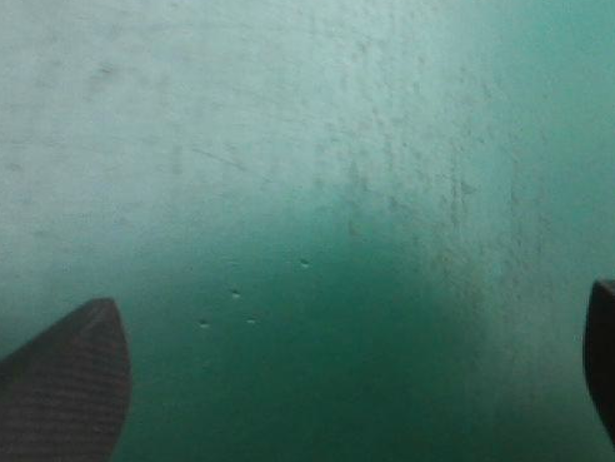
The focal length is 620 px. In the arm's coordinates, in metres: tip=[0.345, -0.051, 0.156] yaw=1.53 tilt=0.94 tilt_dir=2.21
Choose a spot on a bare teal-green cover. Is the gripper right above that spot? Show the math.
Bare teal-green cover: pixel (329, 92)
Spot straight below the gripper: (143, 322)
Gap right in the image ≈ 0.078 m
Gap up in the image ≈ 0.083 m
Image right, in the arm's axes = (cos(yaw), sin(yaw)) = (cos(1.53), sin(1.53)) = (0.041, 0.999)
Image up, in the arm's axes = (-sin(yaw), cos(yaw)) = (-0.999, 0.041)
Move = gap right · image right + gap up · image up = 0.078 · (0.041, 0.999) + 0.083 · (-0.999, 0.041) = (-0.080, 0.081) m
Goal = tip + move = (0.345, -0.051) + (-0.080, 0.081) = (0.265, 0.030) m
Distance to move = √((-0.080)² + 0.081²) = 0.114 m
Lined up (within 0.02 m)? 0.114 ≥ 0.02, so no
